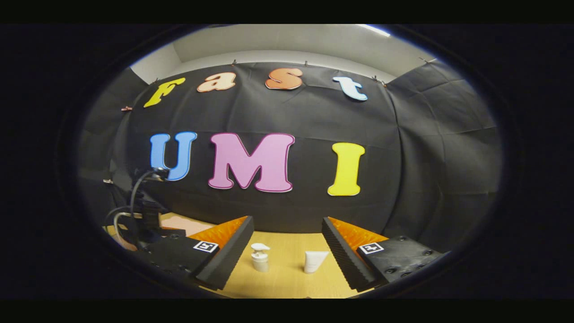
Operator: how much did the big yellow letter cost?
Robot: can't tell from the photo
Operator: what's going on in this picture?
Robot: a fisheye view shows a gripper's two jaws over a table with small white items, in front of a dark cloth with colorful letters on it.
Operator: Kindly provide the distance between the point @ (259,259) and the surface at (233,147). Answer in centimetres. Return JSON.
Robot: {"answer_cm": 50.0}
Operator: How far is it from the surface at (223,192) over to the point @ (315,261)? Answer in centimetres. Return JSON.
Robot: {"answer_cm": 48.3}
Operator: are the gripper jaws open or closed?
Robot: open
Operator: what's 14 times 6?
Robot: 84
Operator: What depth would a depth sensor at the camera report for the point @ (184,224)? Answer in centimetres. Return JSON.
Robot: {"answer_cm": 52.3}
